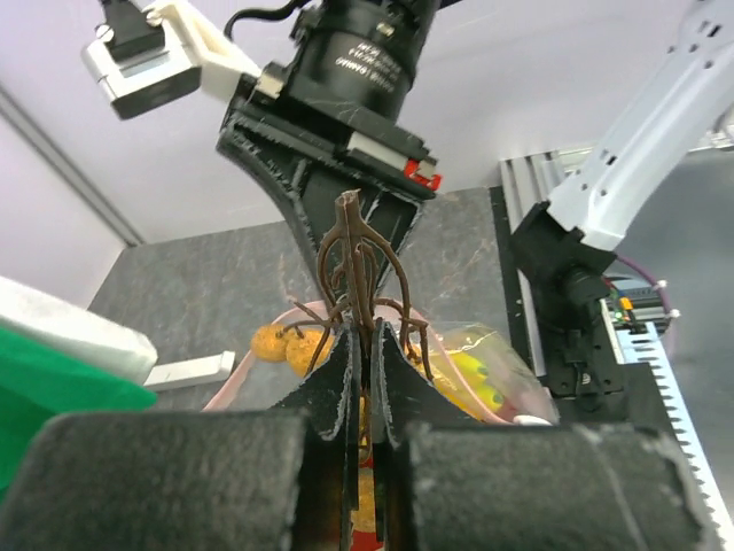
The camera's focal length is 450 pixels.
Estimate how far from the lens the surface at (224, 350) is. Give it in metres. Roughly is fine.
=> 0.63m
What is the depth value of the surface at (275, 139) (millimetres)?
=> 193mm
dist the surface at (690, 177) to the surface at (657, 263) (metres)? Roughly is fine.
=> 0.16m
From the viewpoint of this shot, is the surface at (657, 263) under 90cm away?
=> yep
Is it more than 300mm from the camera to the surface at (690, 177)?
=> yep
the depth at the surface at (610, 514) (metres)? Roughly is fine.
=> 0.03m
